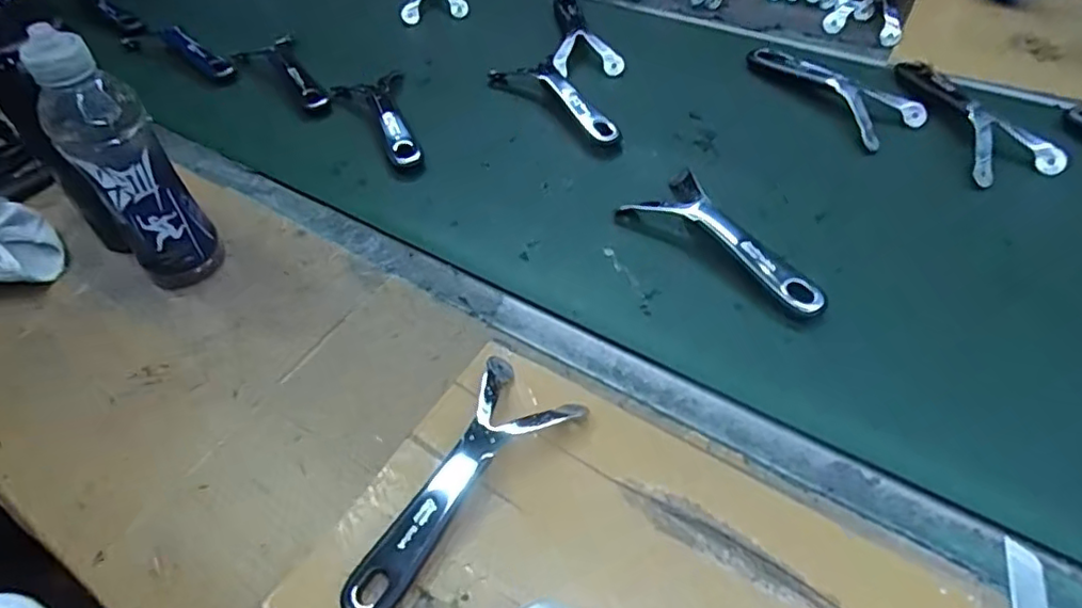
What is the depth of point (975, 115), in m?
0.65
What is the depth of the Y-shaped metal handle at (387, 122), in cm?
72.2
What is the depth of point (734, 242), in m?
0.56
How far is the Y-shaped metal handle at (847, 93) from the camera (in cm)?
70.6
